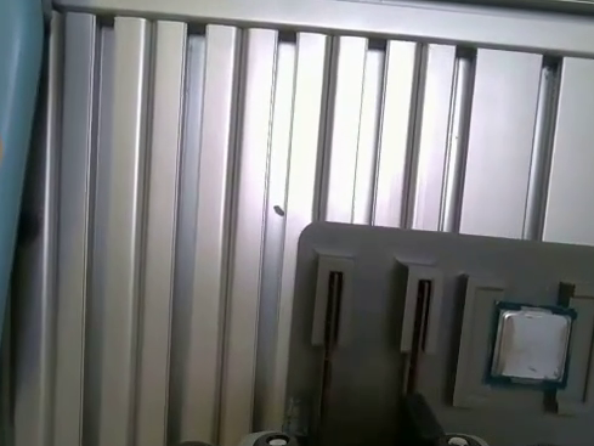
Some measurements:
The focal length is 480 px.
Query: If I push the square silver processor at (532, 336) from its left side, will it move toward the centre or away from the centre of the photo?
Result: Away from the centre.
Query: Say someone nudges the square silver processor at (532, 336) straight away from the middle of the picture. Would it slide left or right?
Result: Right.
